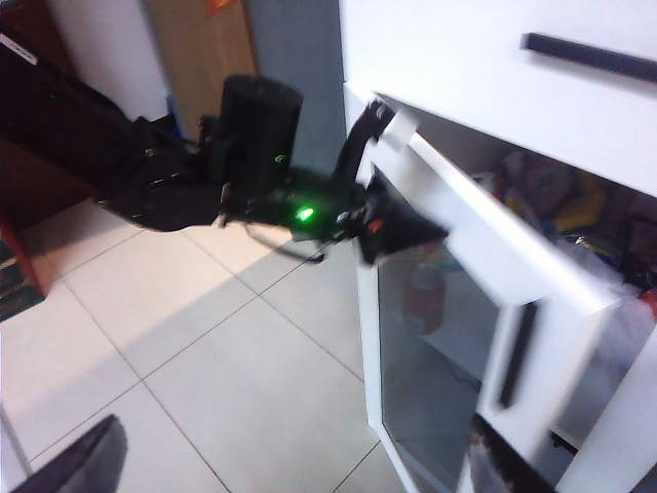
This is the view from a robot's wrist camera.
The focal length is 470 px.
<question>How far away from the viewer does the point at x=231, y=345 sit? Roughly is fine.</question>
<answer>About 1.40 m</answer>
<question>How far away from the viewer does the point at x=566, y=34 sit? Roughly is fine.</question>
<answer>About 0.35 m</answer>
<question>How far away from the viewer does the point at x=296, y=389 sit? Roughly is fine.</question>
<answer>About 1.27 m</answer>
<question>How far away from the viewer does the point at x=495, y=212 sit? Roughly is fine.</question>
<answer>About 0.37 m</answer>
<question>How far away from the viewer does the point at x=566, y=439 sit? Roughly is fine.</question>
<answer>About 0.63 m</answer>
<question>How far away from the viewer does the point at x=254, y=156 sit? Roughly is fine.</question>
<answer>About 0.35 m</answer>
